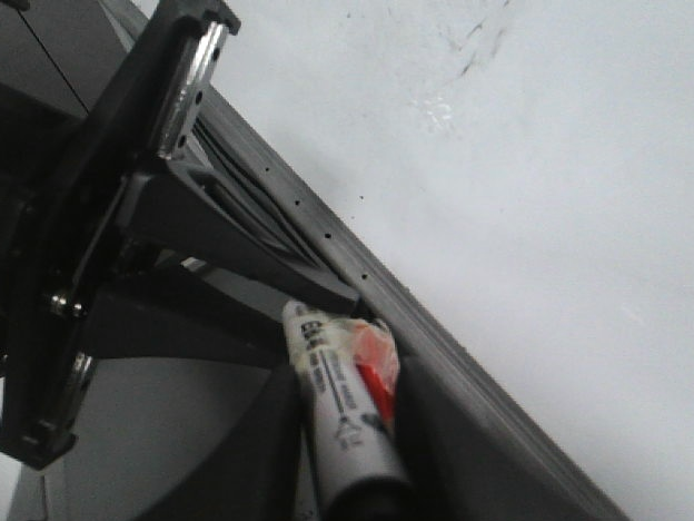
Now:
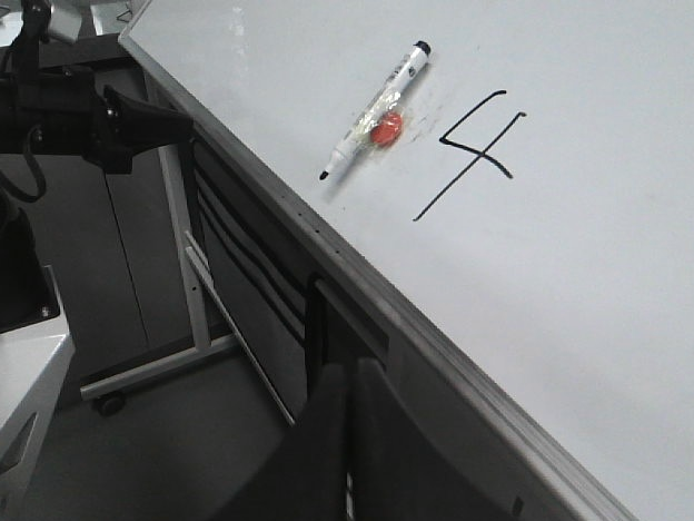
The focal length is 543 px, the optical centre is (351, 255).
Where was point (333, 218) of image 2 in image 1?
[350, 214]
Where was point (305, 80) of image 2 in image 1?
out of view
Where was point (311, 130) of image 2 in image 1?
[290, 50]
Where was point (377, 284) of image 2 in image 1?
[439, 345]
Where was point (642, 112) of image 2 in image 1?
out of view
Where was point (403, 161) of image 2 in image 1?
[451, 116]
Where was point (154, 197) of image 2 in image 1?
hidden
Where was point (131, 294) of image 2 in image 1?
hidden
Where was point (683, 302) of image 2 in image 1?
out of view
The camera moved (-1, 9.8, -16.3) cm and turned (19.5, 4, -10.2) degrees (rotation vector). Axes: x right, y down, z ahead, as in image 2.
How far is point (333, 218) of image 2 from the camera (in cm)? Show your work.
In image 1: (350, 214)
Lens distortion: small
With the camera's turn undone = (350, 214) rotated by (-19.5, -4, 10.2) degrees = (302, 399)
Shift in y = 399 − 218 = 181 px
Pixels from centre = 399 − 255 = 144 px
Depth = (focal length × move down − pixels from centre × move ahead) / shift = (543 × 9.8 − 144 × (-16.3)) / 181 = (5321.4 − (-2347.2)) / 181 = 7668.6 / 181 = 42.4 cm
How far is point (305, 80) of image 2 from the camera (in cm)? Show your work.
In image 1: out of view, so can't triangulate
Estimated depth ≈ 52.6 cm
